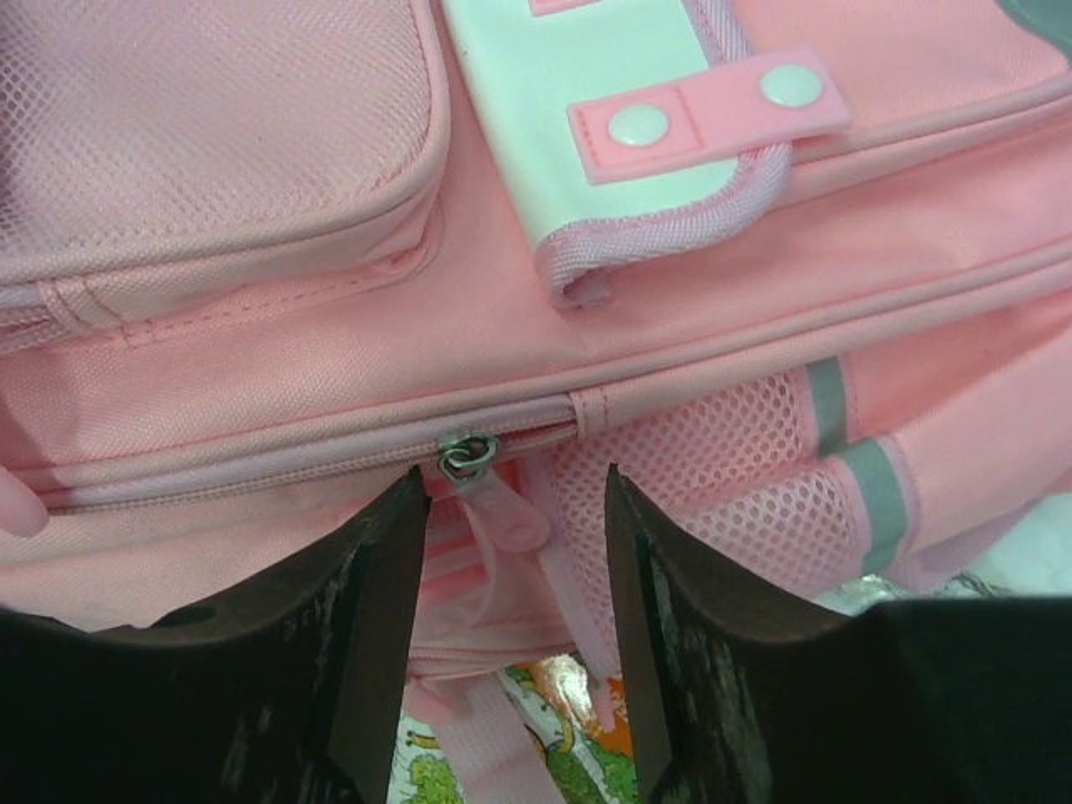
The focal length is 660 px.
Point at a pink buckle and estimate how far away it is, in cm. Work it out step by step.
Position in the image: (721, 113)
Edge pixels: (577, 146), (835, 84)
Apparent size = sqrt((835 - 577)^2 + (146 - 84)^2) = 265 px
True size ≈ 5.5 cm
Depth = focal length * true size / apparent size = 660 * 5.5 / 265 = 13.7 cm
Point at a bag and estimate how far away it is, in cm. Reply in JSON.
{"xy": [783, 300], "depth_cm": 14.6}
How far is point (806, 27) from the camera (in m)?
0.151
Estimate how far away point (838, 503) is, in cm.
15.5
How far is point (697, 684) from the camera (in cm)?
6.4
